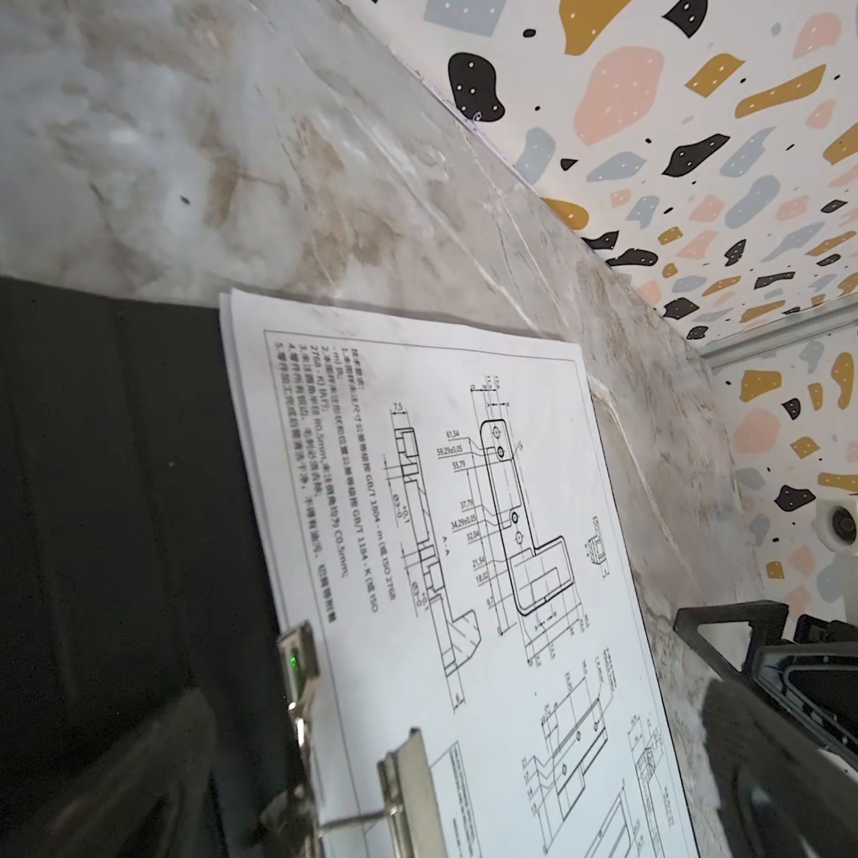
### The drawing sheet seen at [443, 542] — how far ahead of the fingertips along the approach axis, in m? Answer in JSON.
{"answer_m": 0.071}

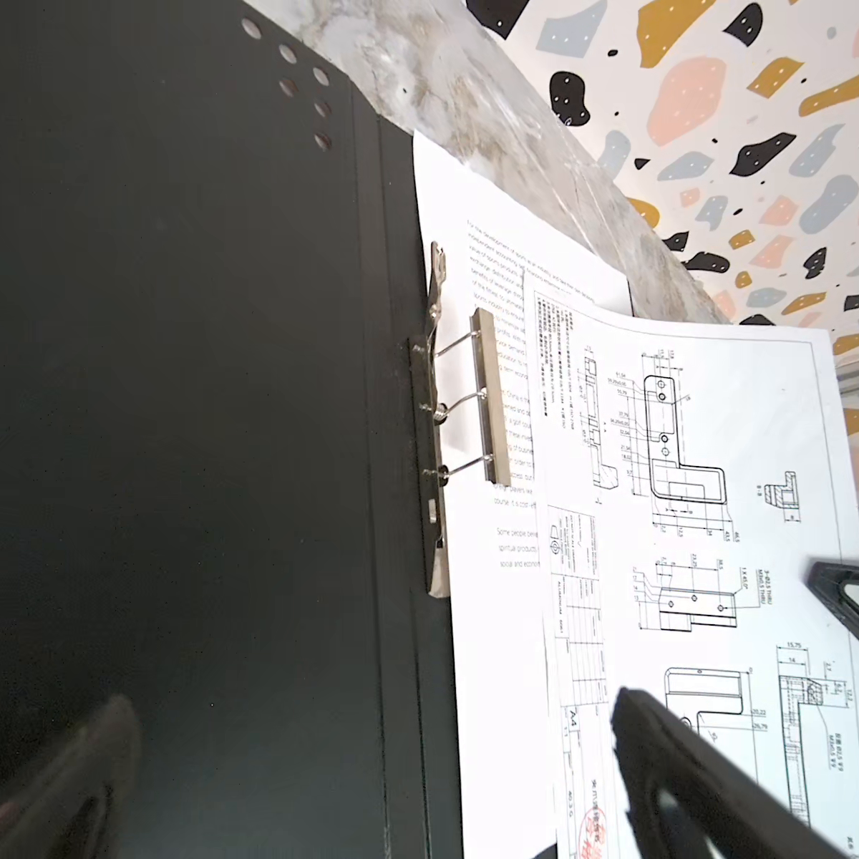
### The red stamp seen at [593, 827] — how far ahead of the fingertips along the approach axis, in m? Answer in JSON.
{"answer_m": 0.055}

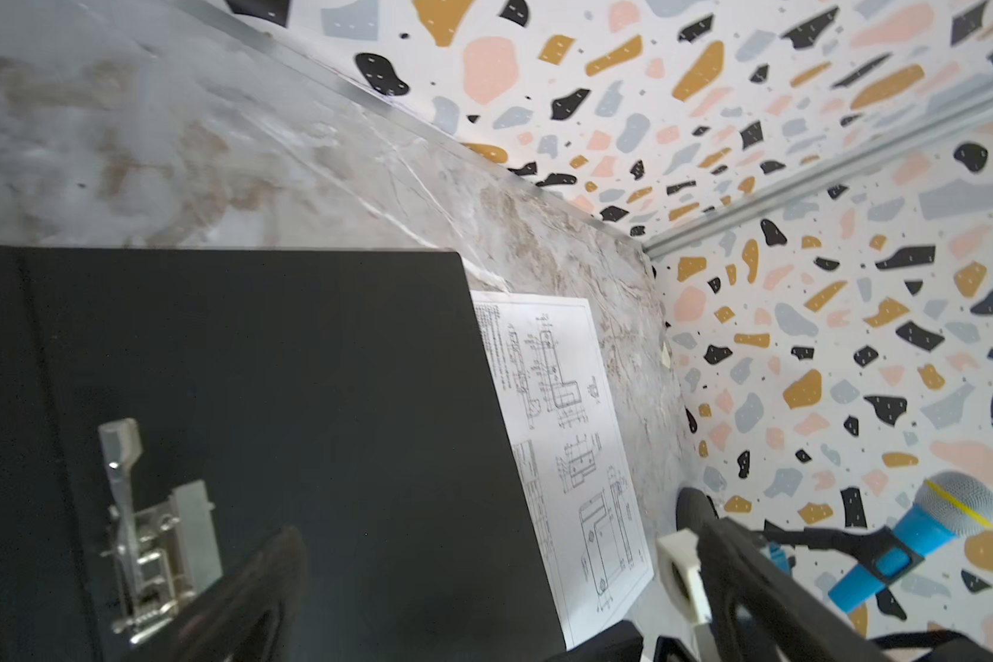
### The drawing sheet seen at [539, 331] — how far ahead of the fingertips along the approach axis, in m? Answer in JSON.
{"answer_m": 0.281}

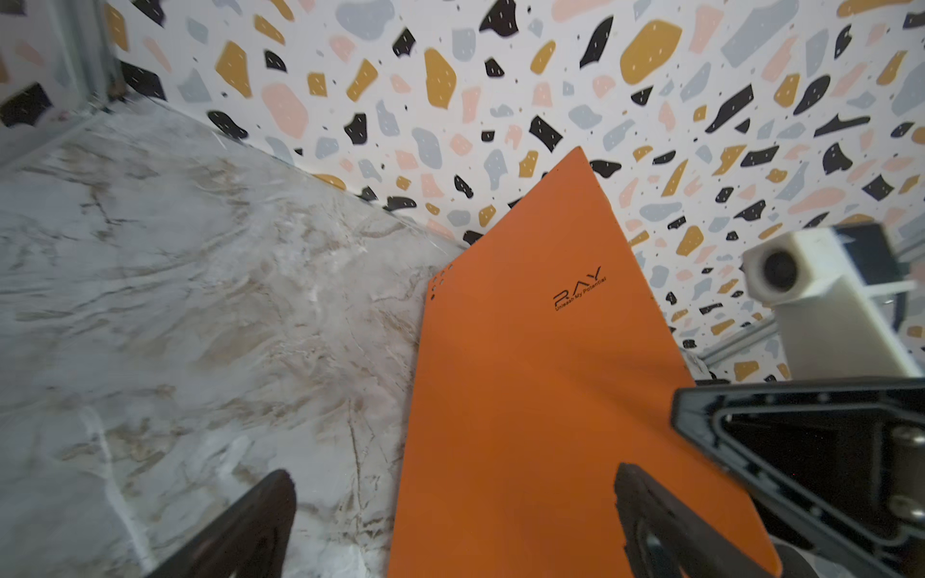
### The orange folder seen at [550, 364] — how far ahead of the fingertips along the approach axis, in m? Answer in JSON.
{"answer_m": 0.108}

